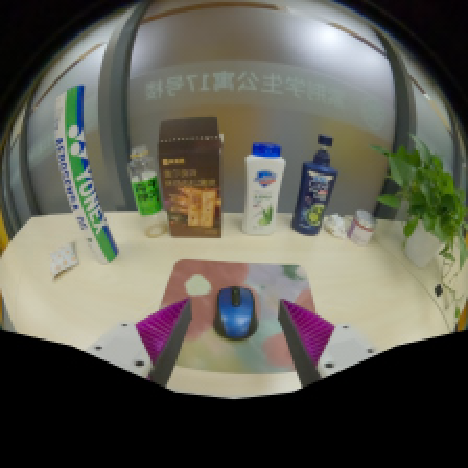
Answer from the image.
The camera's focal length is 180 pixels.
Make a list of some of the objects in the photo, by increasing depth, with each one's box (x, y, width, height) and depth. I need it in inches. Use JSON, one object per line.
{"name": "colorful mouse pad", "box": [161, 259, 154, 115], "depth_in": 8.4}
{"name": "blue computer mouse", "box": [213, 286, 46, 55], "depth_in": 8.9}
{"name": "brown cardboard box", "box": [159, 117, 62, 121], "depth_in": 11.4}
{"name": "white bottle with blue cap", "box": [242, 142, 44, 92], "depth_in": 12.7}
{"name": "dark blue pump bottle", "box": [292, 134, 46, 102], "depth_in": 13.4}
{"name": "small white jar", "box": [347, 211, 29, 36], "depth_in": 14.6}
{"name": "crumpled white tissue", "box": [324, 215, 23, 23], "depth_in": 16.6}

